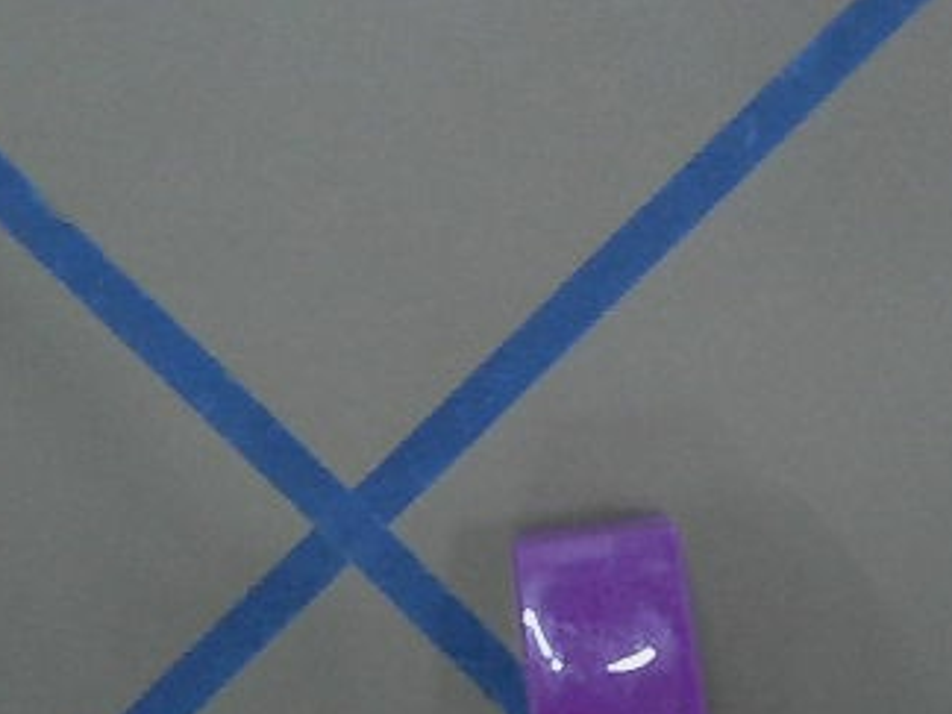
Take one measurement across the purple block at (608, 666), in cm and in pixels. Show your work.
Real size ≈ 3.0 cm
Opposite edges: (528, 678), (694, 655)
Size in pixels = √((694 - 528)² + (678 - 655)²) = 168 px
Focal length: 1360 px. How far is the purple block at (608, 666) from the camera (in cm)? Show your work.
Distance from the camera = focal length × real size / size in pixels = 1360 × 3.0 / 168 = 24.3 cm
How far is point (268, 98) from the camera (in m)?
0.26
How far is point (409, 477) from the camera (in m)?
0.27
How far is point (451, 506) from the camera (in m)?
0.27
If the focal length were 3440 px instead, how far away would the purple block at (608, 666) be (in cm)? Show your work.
Distance from the camera = focal length × real size / size in pixels = 3440 × 3.0 / 168 = 61.4 cm
